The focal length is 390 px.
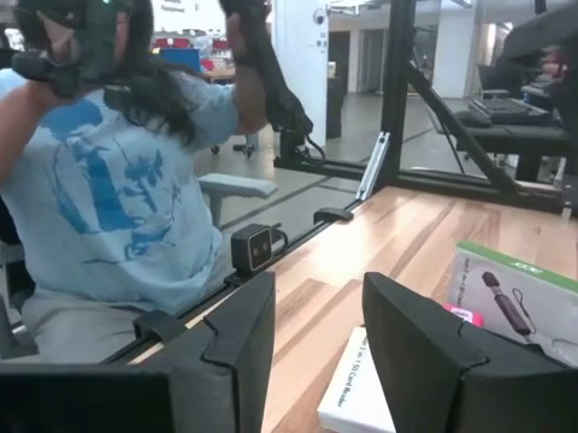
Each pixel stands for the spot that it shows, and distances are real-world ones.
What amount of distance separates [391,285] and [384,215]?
57.5cm

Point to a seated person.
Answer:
(102, 181)

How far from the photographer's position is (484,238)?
1.860 feet

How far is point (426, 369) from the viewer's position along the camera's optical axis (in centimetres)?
7.0

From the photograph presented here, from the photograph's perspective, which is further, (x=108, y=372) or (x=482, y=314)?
(x=482, y=314)

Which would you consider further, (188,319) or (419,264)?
(419,264)

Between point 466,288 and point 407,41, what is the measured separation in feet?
1.705

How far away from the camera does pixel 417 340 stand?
73mm

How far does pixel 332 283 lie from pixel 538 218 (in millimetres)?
404

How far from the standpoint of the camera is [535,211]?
2.182ft

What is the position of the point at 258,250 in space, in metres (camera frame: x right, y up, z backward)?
(-0.037, -0.041, -0.467)

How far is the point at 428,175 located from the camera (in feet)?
2.624

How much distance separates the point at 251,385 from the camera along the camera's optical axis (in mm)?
70

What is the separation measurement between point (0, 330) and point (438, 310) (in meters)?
0.756

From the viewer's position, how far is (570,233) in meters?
0.582

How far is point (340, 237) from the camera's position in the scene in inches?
22.55

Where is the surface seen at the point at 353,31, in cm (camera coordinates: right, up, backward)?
(73.6, 211.3, -448.4)
